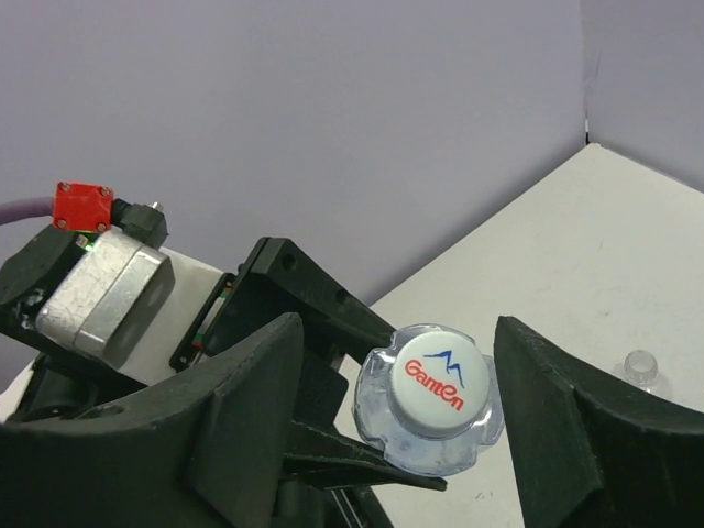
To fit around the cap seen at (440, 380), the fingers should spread 30 mm.
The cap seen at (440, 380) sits 145 mm from the camera.
